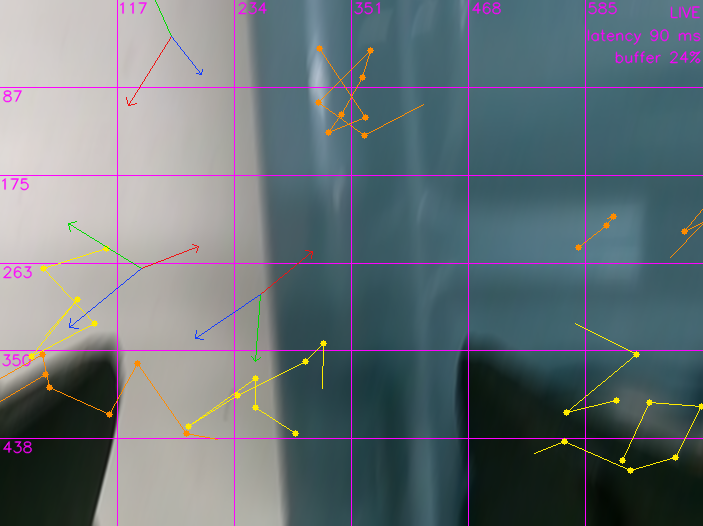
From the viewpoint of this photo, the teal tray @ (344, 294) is 15.3 cm away.
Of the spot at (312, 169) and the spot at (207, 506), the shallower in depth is the spot at (312, 169).
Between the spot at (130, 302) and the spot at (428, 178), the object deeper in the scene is the spot at (130, 302).
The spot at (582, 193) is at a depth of 20.4 cm.
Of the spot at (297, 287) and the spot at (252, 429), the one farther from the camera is the spot at (252, 429).
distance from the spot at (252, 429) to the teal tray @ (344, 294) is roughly 11.0 cm
